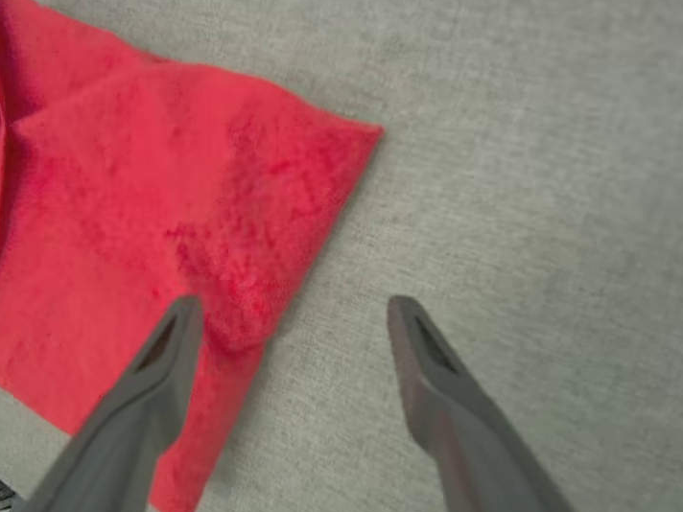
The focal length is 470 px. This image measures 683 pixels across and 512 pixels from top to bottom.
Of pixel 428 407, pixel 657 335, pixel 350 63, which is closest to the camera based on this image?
pixel 428 407

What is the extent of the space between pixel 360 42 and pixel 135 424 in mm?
151

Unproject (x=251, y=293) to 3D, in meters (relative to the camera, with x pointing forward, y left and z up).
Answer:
(0.160, 0.031, -0.013)

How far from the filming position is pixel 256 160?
15.4cm

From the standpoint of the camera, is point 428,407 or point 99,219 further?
point 99,219

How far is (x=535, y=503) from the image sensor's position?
0.06m

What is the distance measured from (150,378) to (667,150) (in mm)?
156

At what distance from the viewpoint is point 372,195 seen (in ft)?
0.55

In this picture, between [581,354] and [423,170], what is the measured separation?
0.08m

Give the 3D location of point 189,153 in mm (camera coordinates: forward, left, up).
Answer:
(155, 51, 35)

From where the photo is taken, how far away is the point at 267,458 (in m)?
0.17

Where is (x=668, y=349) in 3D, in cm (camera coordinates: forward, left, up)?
(14.4, -9.5, -2.7)

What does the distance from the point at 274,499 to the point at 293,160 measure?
4.97 inches

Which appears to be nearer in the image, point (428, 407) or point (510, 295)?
point (428, 407)

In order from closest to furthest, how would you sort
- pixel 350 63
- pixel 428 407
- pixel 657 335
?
pixel 428 407 < pixel 657 335 < pixel 350 63

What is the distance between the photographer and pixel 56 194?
165mm

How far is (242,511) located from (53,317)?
0.10 m

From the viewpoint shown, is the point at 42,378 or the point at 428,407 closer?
the point at 428,407

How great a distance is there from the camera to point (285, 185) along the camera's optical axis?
15.8 centimetres

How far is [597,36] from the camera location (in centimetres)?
15.7

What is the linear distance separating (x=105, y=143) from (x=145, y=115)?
0.02 m

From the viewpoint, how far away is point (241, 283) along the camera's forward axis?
0.16 meters

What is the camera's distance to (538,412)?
0.15 metres
